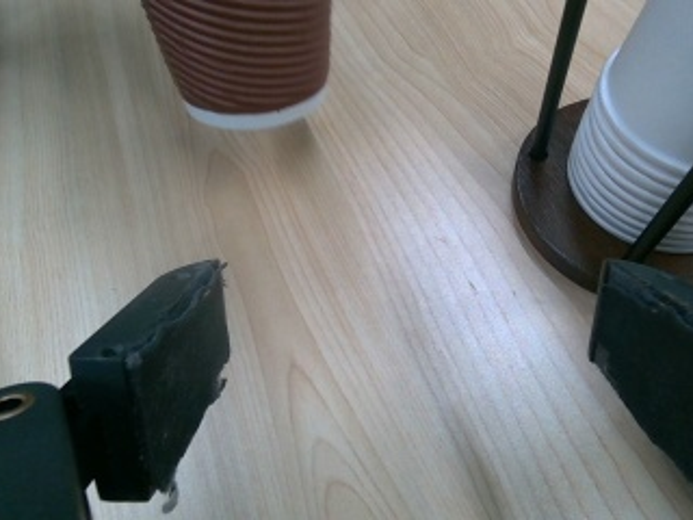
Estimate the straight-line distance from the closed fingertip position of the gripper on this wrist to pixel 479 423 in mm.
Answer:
81

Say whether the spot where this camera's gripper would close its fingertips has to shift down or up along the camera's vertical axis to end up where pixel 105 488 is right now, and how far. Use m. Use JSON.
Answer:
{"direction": "down", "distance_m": 0.023}

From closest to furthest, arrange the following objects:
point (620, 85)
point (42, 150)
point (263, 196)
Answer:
point (620, 85), point (263, 196), point (42, 150)

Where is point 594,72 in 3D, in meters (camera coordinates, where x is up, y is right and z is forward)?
(0.100, 0.132, 0.242)

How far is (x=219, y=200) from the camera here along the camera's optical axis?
23.4 cm

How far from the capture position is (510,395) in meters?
0.169

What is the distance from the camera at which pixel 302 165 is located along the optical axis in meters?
0.237

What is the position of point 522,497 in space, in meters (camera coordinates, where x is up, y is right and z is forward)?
(-0.079, 0.059, 0.153)

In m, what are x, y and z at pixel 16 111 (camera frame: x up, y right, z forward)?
(0.090, -0.199, 0.292)

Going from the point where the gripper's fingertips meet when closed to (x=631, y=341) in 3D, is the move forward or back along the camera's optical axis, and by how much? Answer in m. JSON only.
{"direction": "back", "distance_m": 0.029}

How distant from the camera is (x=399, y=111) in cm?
24.7

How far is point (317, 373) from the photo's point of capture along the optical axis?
0.604ft

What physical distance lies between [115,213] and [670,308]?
0.238m

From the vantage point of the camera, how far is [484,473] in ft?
0.519

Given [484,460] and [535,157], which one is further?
[535,157]

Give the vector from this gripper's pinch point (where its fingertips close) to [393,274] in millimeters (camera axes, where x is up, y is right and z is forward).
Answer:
(3, 5, 89)

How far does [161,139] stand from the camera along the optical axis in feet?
0.855

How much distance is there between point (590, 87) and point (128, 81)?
264mm

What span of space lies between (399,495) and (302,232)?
11.6cm

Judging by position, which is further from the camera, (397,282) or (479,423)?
(397,282)

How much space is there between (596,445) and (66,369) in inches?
8.23

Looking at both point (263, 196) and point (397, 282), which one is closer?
point (397, 282)

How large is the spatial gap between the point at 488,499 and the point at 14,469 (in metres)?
0.144

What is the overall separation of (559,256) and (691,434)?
121 millimetres

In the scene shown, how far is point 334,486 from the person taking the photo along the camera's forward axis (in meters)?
0.164

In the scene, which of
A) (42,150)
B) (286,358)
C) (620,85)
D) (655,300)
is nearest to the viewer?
(655,300)

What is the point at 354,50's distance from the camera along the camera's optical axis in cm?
27.5
